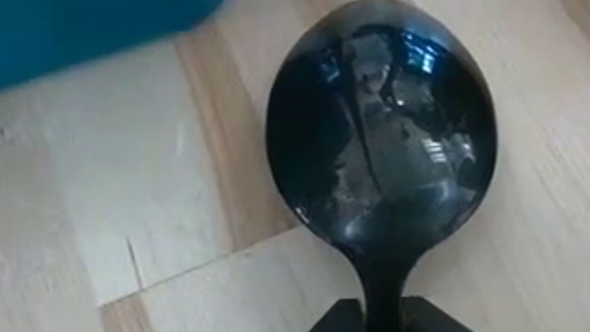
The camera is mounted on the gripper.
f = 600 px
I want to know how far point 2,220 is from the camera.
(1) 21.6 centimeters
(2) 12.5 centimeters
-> (2)
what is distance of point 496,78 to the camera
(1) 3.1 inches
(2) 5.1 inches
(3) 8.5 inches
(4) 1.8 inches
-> (2)
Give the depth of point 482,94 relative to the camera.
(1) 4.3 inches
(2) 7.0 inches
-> (1)
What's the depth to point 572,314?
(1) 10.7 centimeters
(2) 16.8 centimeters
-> (1)
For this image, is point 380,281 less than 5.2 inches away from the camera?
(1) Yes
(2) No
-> (1)
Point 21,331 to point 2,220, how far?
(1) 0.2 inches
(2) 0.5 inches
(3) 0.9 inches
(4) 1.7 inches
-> (3)
